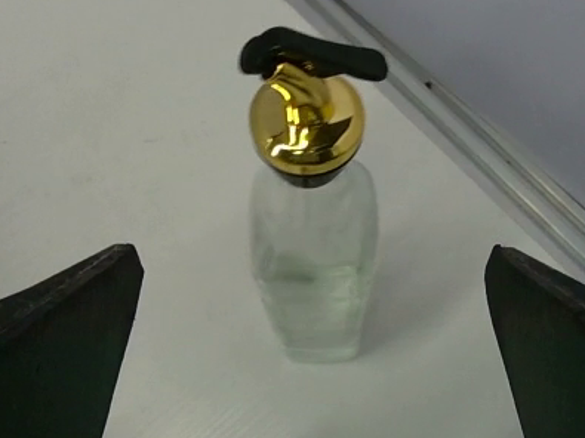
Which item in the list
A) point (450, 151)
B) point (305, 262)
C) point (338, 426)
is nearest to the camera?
point (305, 262)

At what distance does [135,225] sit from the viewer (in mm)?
445

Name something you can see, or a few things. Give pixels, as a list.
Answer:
- tall glass bottle (311,201)

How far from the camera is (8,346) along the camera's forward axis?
91 mm

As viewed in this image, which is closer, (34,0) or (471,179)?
(471,179)

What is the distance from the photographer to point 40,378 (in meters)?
0.101

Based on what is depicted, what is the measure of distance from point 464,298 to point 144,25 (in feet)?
1.188

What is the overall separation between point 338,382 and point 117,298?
10.97 inches

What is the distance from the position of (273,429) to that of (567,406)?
30.5 cm

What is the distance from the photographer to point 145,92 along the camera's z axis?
1.617 ft

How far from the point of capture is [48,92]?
1.635ft

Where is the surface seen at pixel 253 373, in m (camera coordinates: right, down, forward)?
(-0.025, 0.103, 0.398)

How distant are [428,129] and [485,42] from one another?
82 millimetres

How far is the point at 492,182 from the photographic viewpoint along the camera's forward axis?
1.497 ft

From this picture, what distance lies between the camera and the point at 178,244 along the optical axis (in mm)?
437

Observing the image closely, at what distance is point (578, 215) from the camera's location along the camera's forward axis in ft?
1.481

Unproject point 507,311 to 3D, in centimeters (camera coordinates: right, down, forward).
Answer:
(4.9, 2.1, 13.4)

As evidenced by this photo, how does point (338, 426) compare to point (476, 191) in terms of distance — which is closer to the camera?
point (338, 426)
